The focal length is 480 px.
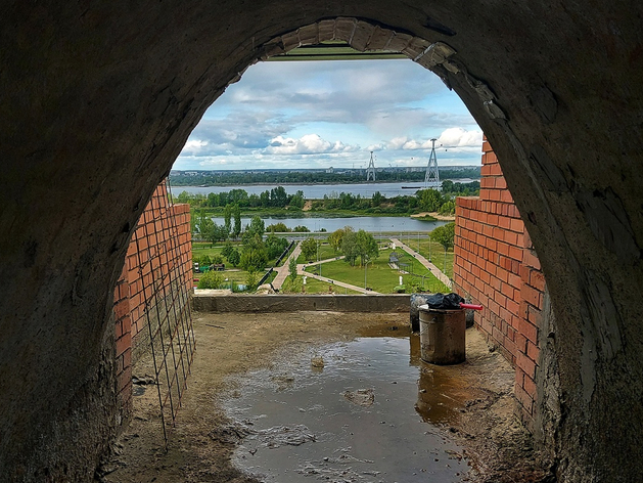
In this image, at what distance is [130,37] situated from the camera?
1.23m

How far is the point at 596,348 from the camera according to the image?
2.00 m

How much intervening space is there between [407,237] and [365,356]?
8075 mm

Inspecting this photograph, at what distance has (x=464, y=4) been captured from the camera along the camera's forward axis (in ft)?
4.98

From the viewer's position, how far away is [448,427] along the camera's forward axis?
3211 mm

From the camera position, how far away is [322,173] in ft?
49.8

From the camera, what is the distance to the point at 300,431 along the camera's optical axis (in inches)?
124

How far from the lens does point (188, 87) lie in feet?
6.46

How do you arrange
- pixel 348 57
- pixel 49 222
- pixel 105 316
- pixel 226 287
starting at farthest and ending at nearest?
pixel 226 287 → pixel 348 57 → pixel 105 316 → pixel 49 222

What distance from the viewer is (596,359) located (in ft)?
6.63

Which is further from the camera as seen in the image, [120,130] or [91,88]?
[120,130]

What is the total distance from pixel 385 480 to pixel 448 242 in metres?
6.49

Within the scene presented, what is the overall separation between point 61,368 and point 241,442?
142 cm

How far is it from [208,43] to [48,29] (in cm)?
91

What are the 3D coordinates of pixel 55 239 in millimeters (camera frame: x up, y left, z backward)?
(5, 795, -1427)

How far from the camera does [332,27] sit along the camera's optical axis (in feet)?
7.94

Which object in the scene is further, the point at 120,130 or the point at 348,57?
the point at 348,57

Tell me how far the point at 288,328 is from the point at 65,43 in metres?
4.66

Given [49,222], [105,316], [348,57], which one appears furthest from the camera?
[348,57]

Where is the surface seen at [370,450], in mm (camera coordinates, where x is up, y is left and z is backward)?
(-1269, -298, -2896)

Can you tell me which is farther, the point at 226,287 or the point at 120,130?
the point at 226,287

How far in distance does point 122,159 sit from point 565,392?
241 centimetres

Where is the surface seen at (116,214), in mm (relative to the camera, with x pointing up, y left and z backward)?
(112, 850, -1974)
